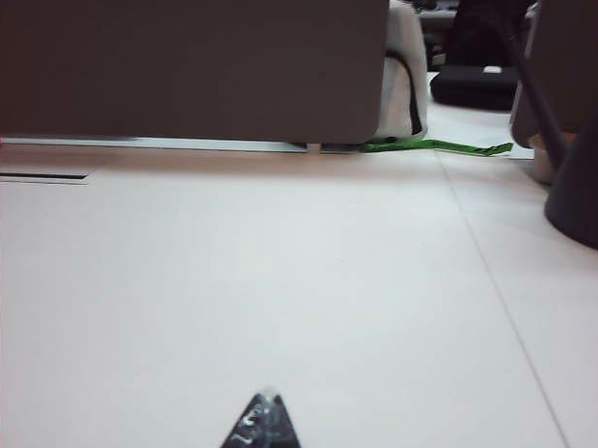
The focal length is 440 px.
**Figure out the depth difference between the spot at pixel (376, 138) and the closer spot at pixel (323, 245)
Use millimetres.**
274 millimeters

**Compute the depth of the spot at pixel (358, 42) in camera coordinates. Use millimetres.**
636 millimeters

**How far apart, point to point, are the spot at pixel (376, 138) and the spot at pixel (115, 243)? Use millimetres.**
461 millimeters

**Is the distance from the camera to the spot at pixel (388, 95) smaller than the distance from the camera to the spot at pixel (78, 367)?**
Nope

